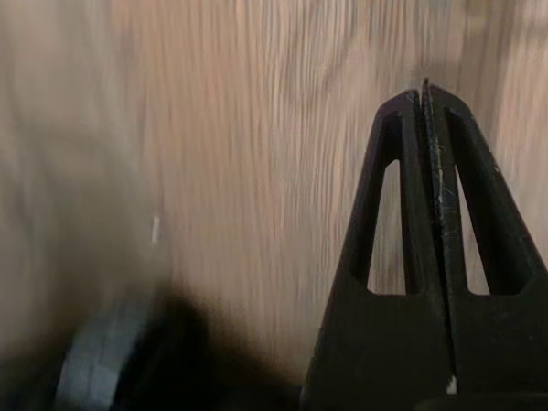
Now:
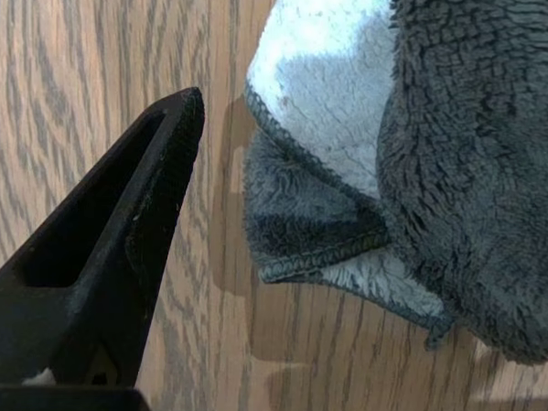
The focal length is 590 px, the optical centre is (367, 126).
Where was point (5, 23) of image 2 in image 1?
out of view
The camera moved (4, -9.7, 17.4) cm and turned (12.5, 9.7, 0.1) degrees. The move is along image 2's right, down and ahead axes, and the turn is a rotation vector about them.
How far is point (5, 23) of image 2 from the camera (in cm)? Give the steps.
Same point in image 1: out of view, so can't triangulate
Depth ≈ 16.9 cm
